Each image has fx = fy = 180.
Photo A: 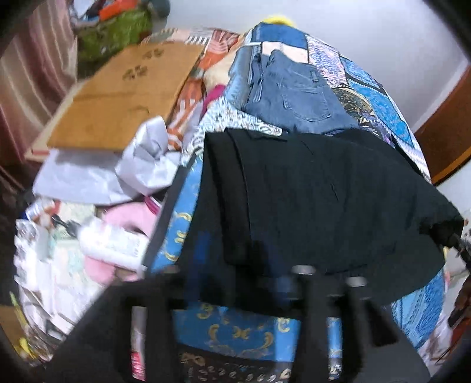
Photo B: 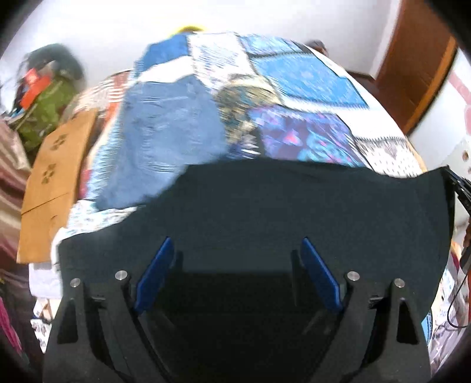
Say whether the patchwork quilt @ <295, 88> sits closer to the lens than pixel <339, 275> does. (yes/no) no
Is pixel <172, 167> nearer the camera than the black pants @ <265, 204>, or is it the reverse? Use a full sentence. Looking at pixel <172, 167> and the black pants @ <265, 204>, what sits nearer the lens is the black pants @ <265, 204>.
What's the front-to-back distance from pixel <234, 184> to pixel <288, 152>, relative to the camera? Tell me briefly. Relative to pixel <234, 184>, pixel <288, 152> is further back by 1.8 in.
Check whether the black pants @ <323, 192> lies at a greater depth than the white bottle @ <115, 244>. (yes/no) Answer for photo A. no
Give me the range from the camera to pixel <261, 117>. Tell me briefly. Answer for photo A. From the lens, pixel <261, 117> is about 11.0 in away.
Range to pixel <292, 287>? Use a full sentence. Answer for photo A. Judging by eye, pixel <292, 287> is 2.6 in from the camera.
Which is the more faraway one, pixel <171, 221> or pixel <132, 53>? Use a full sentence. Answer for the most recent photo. Of pixel <171, 221> and pixel <132, 53>, the one farther from the camera is pixel <132, 53>.
